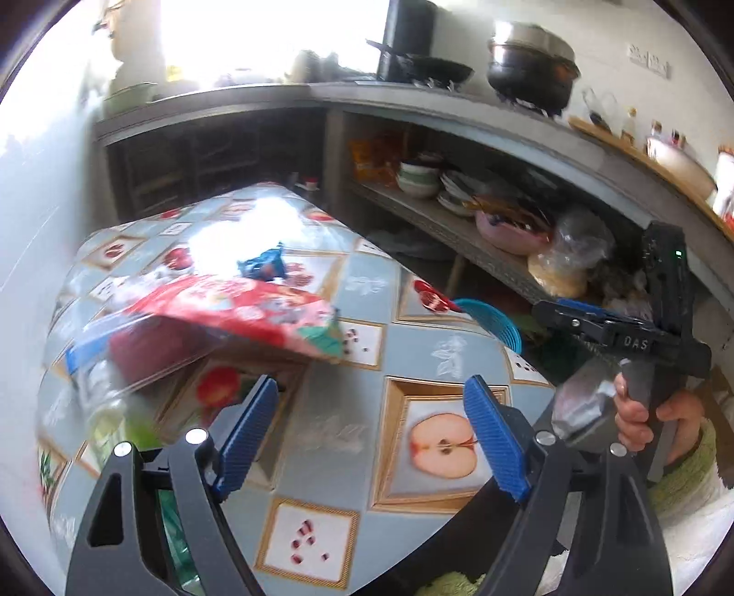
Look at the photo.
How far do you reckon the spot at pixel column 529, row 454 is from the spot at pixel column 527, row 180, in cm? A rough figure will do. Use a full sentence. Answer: The 3D distance between the spot at pixel column 529, row 454 and the spot at pixel column 527, row 180 comes to 103 cm.
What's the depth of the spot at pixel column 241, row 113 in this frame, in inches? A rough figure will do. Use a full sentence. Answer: The spot at pixel column 241, row 113 is at a depth of 35 in.
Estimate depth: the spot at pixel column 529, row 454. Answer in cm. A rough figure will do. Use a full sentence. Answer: Seen from the camera, the spot at pixel column 529, row 454 lies at a depth of 7 cm.
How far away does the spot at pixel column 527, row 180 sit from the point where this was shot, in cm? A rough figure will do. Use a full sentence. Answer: Relative to the camera, the spot at pixel column 527, row 180 sits at a depth of 81 cm.
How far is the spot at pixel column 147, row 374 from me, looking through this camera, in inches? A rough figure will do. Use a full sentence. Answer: The range from the camera to the spot at pixel column 147, row 374 is 7 in.
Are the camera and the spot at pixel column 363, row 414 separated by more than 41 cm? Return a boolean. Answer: false
